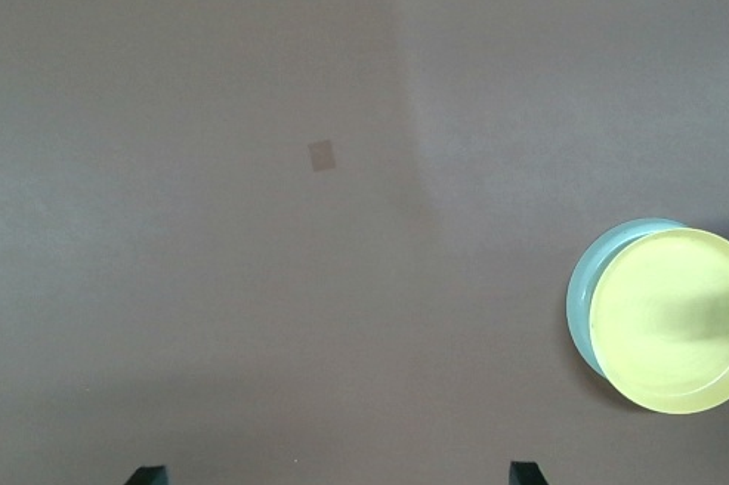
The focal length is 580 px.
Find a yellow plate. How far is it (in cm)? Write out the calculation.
Location: (679, 340)
Edges: (680, 229), (680, 413)
Size in the image = 413 - 229 = 184 px
True size ≈ 17.6 cm
Distance = focal length * true size / size in the image = 580 * 17.6 / 184 = 55.5 cm
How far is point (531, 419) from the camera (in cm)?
59.8
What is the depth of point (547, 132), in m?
0.596
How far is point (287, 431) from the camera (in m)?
0.596
